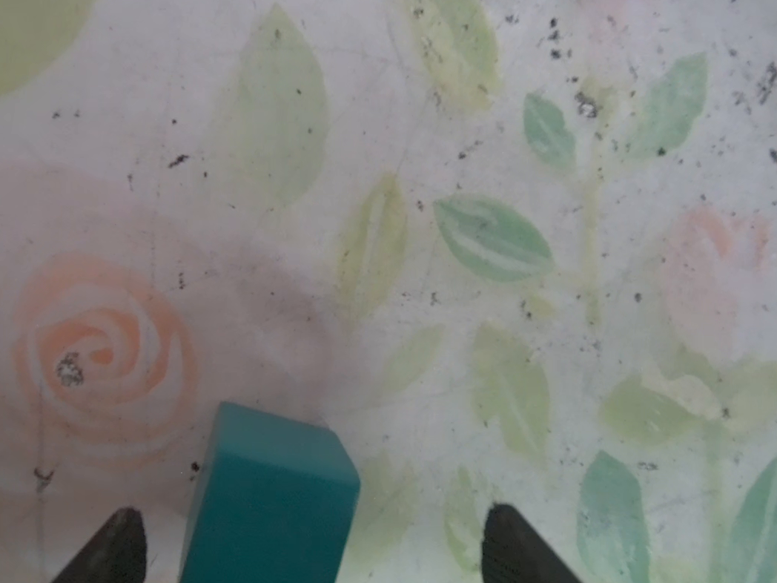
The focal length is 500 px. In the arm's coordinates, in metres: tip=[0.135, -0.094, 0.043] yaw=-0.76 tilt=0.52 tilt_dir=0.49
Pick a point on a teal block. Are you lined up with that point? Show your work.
Teal block: at (267, 520)
Spot straight below the gripper: (307, 524)
Offset right in the image ≈ -0.008 m
Offset up in the image ≈ 0.001 m
Image right, in the arm's axes = (cos(yaw), sin(yaw)) = (cos(-0.76), sin(-0.76)) = (0.725, -0.689)
Image up, in the arm's axes = (-sin(yaw), cos(yaw)) = (0.689, 0.725)
Move = offset right × image right + offset up × image up = -0.008 × (0.725, -0.689) + 0.001 × (0.689, 0.725) = (-0.005, 0.006) m
New position = tip + move = (0.135, -0.094) + (-0.005, 0.006) = (0.130, -0.088) m
Length of the move = √((-0.005)² + 0.006²) = 0.008 m
Lined up (within 0.02 m)? 0.008 < 0.02, so yes
